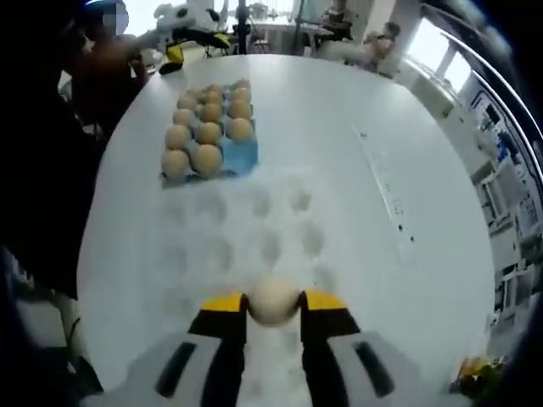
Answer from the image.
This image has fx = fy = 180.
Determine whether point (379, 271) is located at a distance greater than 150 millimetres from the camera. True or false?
True
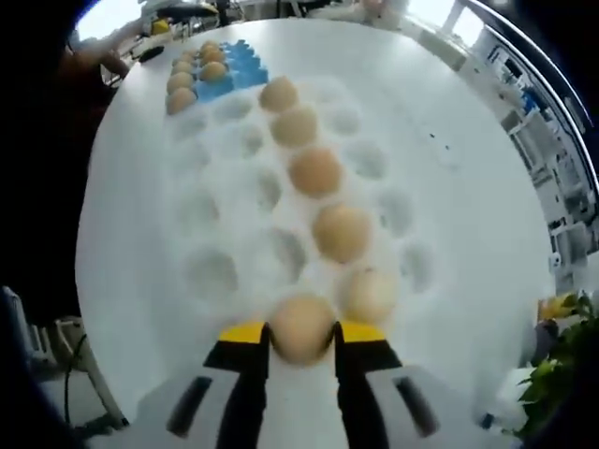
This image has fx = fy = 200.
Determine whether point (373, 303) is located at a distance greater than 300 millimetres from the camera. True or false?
False
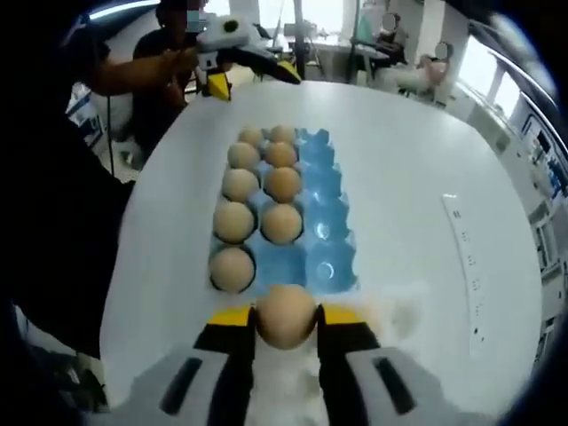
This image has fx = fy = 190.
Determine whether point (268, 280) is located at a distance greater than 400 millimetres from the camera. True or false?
False
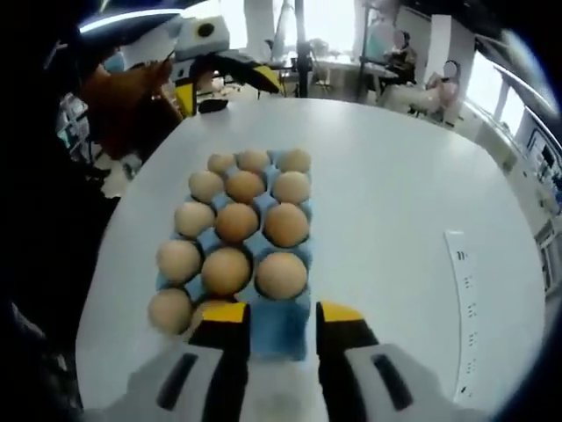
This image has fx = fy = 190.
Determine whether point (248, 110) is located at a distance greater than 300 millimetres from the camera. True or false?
True
